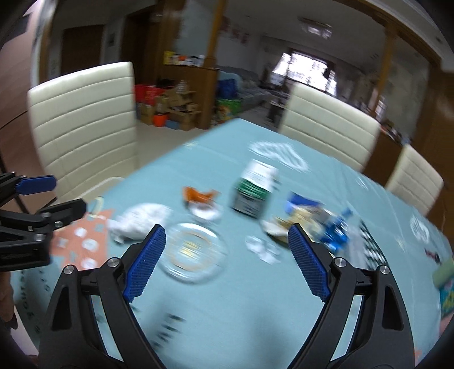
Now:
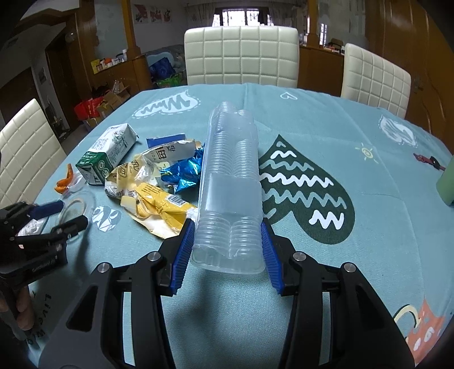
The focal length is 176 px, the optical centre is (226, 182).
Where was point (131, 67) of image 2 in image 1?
[203, 75]
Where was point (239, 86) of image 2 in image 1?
[330, 160]
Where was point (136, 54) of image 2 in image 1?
[211, 65]
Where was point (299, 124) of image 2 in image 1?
[370, 213]
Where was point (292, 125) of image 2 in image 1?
[367, 213]
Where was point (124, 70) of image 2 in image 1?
[194, 74]
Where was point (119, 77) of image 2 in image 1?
[187, 78]
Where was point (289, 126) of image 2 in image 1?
[365, 214]
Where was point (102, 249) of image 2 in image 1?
[270, 277]
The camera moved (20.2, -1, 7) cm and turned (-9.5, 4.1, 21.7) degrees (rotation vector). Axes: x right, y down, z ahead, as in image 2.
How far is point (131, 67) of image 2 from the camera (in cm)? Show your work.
In image 1: (203, 75)
Lens distortion: too large to triangulate
Depth ≈ 153.7 cm
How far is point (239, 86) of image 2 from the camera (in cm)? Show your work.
In image 1: (330, 160)
Lens distortion: too large to triangulate
Depth ≈ 42.1 cm
